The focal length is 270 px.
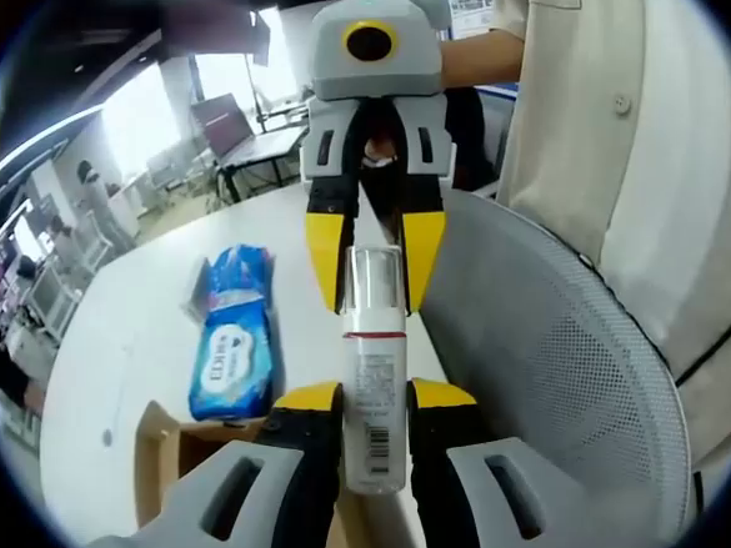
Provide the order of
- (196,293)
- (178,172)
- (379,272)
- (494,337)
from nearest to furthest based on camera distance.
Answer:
1. (379,272)
2. (494,337)
3. (196,293)
4. (178,172)

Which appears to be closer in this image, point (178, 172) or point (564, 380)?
point (564, 380)

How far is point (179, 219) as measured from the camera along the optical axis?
283.9cm

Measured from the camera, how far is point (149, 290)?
0.503 metres

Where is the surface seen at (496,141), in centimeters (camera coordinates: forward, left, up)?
(97.4, -58.8, 59.5)

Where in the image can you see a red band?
(375, 335)

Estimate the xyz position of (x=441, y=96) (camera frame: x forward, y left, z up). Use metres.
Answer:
(0.132, -0.046, 0.110)

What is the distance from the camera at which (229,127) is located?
76.5 cm

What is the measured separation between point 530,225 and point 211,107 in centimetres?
98.7

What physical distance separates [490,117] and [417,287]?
1.429 meters

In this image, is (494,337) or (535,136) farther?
(494,337)

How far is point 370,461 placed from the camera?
93mm

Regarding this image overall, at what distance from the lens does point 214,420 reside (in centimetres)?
23.9

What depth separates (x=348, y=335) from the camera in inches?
4.47

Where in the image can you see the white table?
[141, 317]

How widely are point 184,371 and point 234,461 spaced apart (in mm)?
396

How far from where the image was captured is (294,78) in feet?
10.392

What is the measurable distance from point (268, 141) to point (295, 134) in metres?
0.107

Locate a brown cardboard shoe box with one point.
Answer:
(166, 448)

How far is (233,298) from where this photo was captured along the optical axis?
371 millimetres
